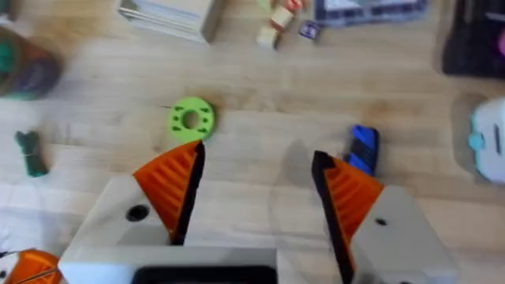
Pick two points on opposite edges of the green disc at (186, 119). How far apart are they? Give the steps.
Real size ~ 9.0 cm
Opposite edges: (168, 119), (215, 119)
Apparent size = 215 - 168 = 47 px
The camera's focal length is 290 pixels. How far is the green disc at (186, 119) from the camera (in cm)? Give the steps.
Depth = focal length * real size / apparent size = 290 * 9.0 / 47 = 55.5 cm
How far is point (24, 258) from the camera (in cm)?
42.3
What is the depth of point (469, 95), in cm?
48.8
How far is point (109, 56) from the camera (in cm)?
59.7
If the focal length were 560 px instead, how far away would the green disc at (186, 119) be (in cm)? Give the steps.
Depth = focal length * real size / apparent size = 560 * 9.0 / 47 = 107.2 cm
